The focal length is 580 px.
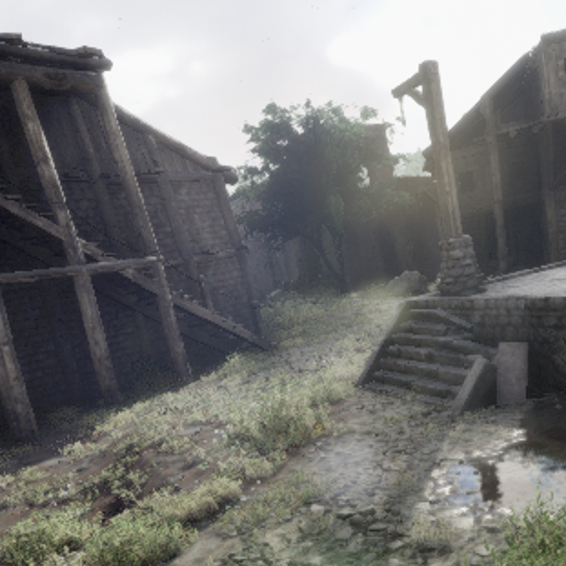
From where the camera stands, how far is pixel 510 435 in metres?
7.57

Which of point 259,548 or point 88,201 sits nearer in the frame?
point 259,548

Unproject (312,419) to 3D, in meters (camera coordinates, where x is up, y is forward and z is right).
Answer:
(-2.34, 9.67, 0.52)

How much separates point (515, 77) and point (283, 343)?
16683 millimetres

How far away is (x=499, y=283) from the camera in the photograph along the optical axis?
13639 mm

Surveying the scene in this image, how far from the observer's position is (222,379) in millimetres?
17020

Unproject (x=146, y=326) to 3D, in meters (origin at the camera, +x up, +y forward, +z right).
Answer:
(-1.61, 20.20, -4.38)

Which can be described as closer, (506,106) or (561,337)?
(561,337)

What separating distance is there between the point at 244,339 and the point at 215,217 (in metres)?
5.24

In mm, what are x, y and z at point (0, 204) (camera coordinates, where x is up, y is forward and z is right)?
(1706, 15873, -6695)

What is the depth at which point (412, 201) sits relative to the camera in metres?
35.2

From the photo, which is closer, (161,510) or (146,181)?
(161,510)

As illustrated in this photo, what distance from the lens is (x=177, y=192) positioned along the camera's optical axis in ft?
72.6

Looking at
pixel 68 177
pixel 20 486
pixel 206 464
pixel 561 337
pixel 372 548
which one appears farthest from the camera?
pixel 68 177

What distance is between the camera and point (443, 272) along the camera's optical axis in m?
12.7

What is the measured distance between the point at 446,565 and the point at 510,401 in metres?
4.83

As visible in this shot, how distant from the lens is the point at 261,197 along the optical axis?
34.2m

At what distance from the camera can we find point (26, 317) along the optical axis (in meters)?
17.8

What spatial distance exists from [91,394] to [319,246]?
18.8 metres

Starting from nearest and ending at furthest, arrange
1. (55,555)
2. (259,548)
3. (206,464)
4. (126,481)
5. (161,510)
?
(259,548) < (161,510) < (55,555) < (206,464) < (126,481)

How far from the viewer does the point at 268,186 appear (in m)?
34.2

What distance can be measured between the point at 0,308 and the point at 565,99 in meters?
21.1

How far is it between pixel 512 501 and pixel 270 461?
4108mm
